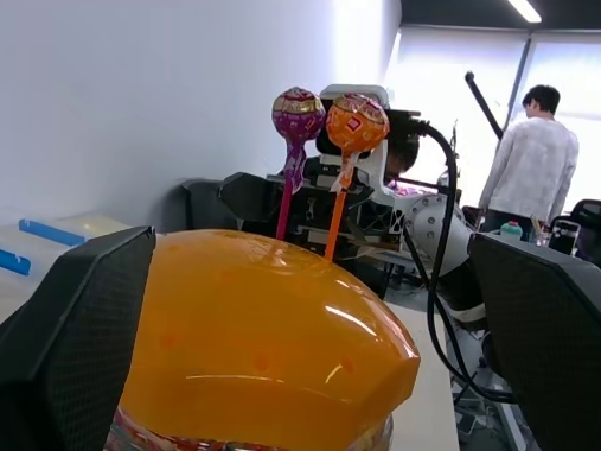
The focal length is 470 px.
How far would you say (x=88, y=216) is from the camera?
928 mm

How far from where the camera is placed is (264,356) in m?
0.135

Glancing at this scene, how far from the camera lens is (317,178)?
0.309m

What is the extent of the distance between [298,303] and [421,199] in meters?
0.278

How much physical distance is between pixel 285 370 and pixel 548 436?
0.074 metres

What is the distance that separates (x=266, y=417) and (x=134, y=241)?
72 millimetres

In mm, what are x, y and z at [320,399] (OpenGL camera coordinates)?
(6, -50, -136)

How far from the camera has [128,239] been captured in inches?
3.39

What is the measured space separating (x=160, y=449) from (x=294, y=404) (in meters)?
0.043

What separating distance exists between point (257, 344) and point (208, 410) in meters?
0.023

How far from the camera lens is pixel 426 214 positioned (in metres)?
0.398

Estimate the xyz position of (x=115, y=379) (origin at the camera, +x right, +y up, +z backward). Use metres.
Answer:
(-0.031, -0.026, -0.077)

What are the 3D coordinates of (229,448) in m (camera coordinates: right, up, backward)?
(-0.021, -0.065, -0.137)

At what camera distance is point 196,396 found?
0.430 ft

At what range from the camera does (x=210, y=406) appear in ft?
0.432

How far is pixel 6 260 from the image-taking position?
59.7cm

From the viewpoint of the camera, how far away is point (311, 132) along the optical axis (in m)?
0.230

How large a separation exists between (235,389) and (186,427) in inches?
0.76
